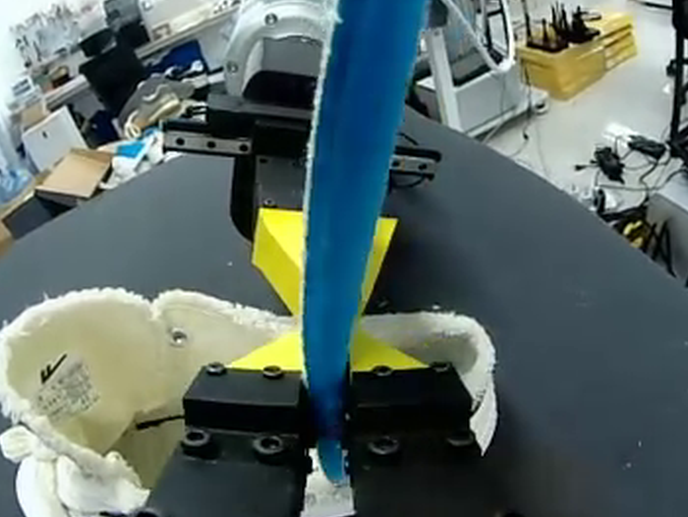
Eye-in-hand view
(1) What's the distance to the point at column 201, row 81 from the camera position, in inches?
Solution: 53.5in
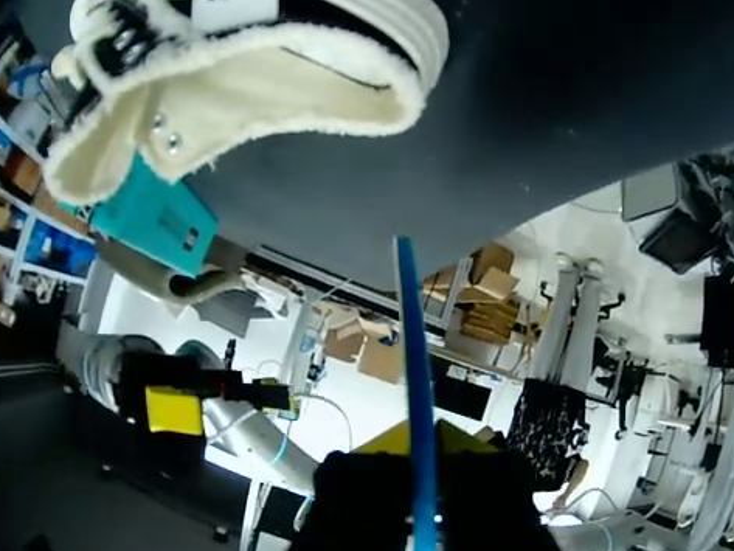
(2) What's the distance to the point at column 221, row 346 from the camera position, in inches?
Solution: 134.5in
